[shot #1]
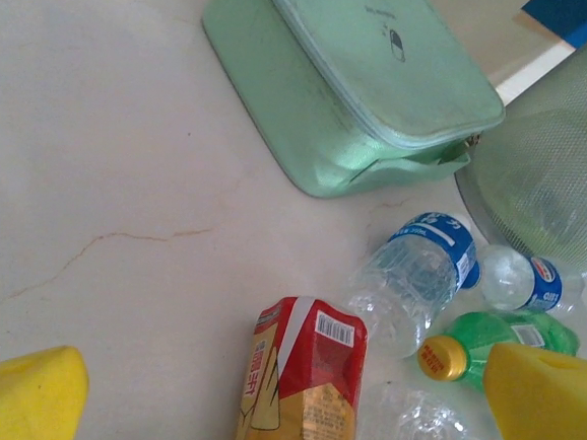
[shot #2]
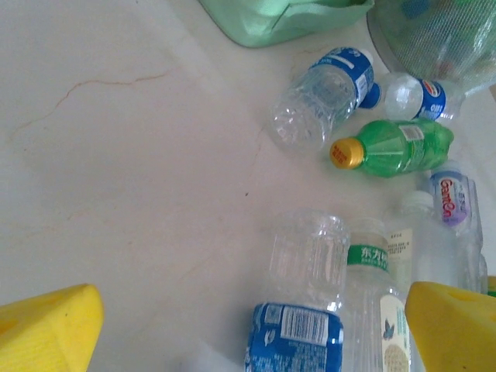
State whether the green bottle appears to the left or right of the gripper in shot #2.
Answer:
right
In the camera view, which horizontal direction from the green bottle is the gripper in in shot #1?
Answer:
left
